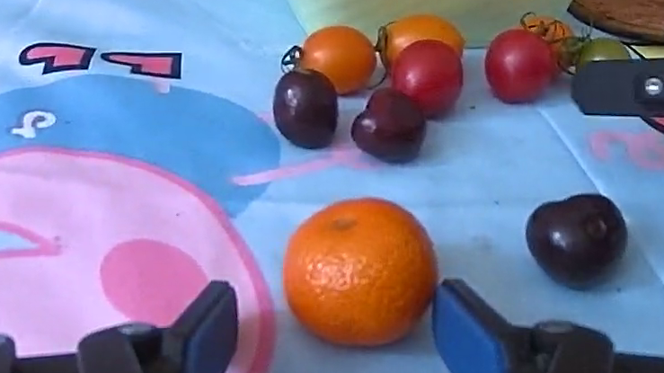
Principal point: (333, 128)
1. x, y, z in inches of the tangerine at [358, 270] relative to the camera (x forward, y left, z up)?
(5.5, -0.1, -1.1)
